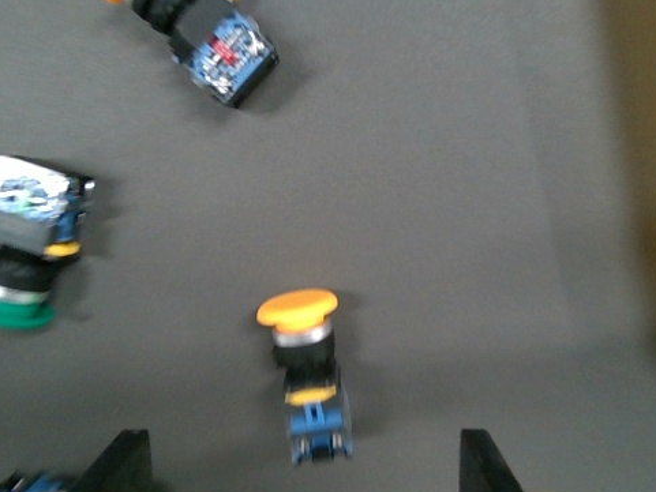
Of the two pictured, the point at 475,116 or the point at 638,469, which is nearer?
the point at 475,116

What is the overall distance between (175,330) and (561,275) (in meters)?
0.203

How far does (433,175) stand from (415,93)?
0.041 m

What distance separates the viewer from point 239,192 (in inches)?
10.50

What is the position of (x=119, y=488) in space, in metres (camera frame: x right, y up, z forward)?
(-0.052, -0.060, 0.128)

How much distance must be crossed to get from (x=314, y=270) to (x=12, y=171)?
14.7 centimetres

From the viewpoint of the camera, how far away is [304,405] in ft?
0.815

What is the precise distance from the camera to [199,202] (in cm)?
26.7

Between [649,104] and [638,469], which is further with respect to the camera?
[638,469]

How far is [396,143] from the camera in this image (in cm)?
26.2

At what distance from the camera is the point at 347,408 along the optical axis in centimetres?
27.1

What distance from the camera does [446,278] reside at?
0.273 metres

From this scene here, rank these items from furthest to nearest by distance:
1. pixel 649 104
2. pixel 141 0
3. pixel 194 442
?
pixel 194 442
pixel 649 104
pixel 141 0

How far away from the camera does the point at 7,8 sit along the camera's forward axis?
0.254 meters

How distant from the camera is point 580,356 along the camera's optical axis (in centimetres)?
27.8

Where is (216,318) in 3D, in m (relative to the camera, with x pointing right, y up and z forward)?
(-0.059, -0.038, 0.277)

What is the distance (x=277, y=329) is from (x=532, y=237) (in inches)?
5.37
